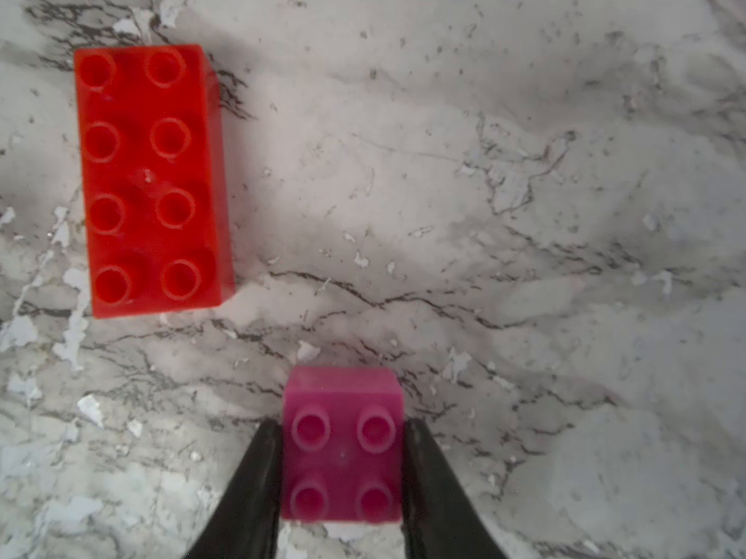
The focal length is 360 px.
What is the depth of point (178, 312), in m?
0.109
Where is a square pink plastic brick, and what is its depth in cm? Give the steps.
Location: (343, 405)
Opposite edges: (283, 443), (401, 446)
Apparent span = sqrt((401 - 283)**2 + (446 - 443)**2) = 118 px
Actual span ~ 2.8 cm
Depth = focal length * actual span / apparent span = 360 * 2.8 / 118 = 8.5 cm
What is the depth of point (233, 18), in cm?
11.1
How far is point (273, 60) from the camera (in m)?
0.112
